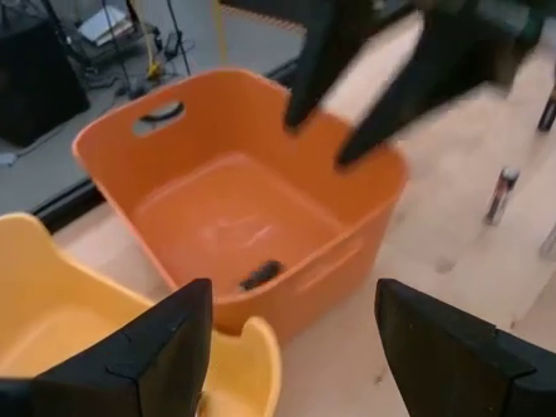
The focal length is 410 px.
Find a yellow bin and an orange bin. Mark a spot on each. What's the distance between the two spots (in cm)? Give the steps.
Yellow bin: pixel (33, 307), depth ≈ 25.9 cm
Orange bin: pixel (234, 199), depth ≈ 33.1 cm
Difference across the image ≈ 14.5 cm
Depth difference = 33.1 - 25.9 = 7.2 cm
Distance = √(difference across the image² + depth difference²) = √(14.5² + 7.2²) = 16.2 cm
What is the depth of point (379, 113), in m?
0.175
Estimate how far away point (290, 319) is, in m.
0.218
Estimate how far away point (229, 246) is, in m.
0.297
